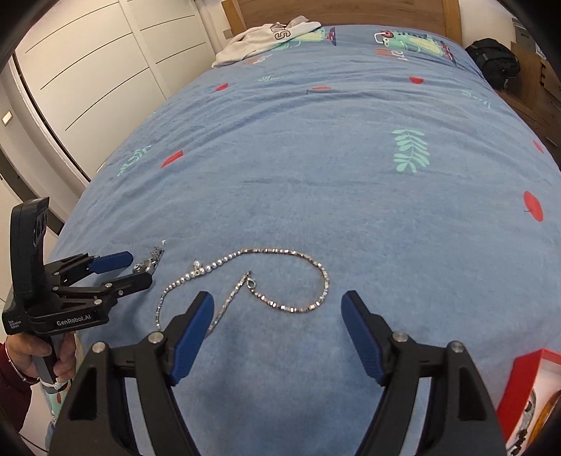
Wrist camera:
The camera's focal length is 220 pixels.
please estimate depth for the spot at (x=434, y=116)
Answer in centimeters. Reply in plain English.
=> 23.4 centimeters or so.
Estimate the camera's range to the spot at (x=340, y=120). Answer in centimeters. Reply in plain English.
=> 26.1 centimeters from the camera.
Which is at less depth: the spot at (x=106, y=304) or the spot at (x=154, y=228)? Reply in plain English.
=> The spot at (x=106, y=304), it seems.
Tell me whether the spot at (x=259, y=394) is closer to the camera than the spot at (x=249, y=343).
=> yes
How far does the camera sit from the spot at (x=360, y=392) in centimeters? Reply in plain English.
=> It's roughly 10.1 centimeters from the lens.
